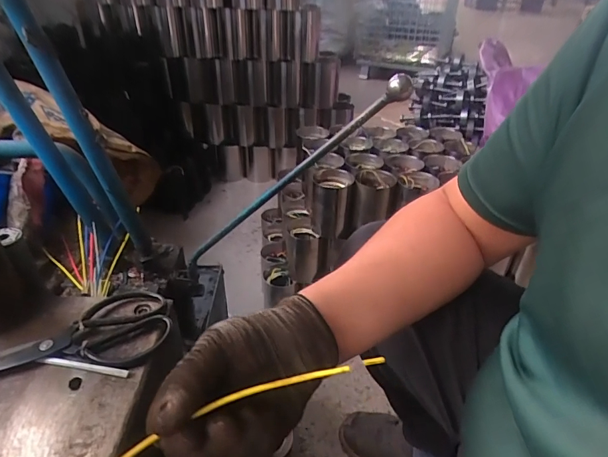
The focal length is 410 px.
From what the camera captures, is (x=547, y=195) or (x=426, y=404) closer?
(x=547, y=195)

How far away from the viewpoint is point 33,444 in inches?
13.57

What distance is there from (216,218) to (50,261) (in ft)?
3.016

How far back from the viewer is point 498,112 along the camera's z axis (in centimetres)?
141.7

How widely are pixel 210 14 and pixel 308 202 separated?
1185 mm

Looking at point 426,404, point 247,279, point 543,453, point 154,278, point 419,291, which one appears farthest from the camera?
point 247,279

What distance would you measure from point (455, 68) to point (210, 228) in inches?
45.84

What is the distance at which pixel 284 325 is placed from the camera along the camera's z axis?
30.2 centimetres

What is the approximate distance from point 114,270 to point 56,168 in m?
0.182

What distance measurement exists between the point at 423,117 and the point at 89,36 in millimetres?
1318

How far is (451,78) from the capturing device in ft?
5.392

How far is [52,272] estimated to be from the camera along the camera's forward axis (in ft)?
2.193

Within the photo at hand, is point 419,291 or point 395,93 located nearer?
point 419,291

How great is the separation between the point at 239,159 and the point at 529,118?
5.039ft

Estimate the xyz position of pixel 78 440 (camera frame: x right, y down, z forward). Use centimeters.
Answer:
(-19.4, 18.3, 35.0)

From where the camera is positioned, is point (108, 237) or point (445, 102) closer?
point (108, 237)

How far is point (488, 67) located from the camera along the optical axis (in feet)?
5.166

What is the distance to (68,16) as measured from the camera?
4.845ft

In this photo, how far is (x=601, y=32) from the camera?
250 mm

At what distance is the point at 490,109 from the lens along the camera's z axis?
4.761 feet

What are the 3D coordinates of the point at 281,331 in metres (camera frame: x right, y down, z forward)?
(-0.016, 0.075, 0.296)

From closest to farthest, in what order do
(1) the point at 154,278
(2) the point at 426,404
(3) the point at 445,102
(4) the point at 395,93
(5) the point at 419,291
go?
1. (5) the point at 419,291
2. (4) the point at 395,93
3. (2) the point at 426,404
4. (1) the point at 154,278
5. (3) the point at 445,102

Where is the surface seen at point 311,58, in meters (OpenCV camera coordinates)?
(0.026, -0.570, 1.362)
